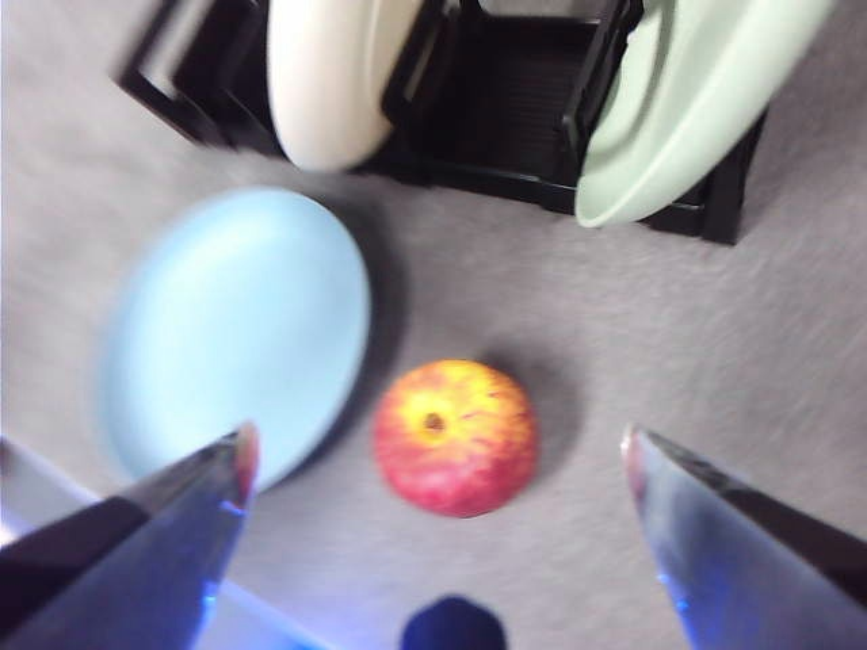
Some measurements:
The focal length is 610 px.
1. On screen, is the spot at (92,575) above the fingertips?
no
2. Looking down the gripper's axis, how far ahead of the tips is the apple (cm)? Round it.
about 11 centimeters
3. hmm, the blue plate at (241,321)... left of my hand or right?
left
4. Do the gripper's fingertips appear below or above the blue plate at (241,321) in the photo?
below
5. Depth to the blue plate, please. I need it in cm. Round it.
about 40 centimeters
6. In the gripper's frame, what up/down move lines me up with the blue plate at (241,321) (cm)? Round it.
down by 7 centimeters
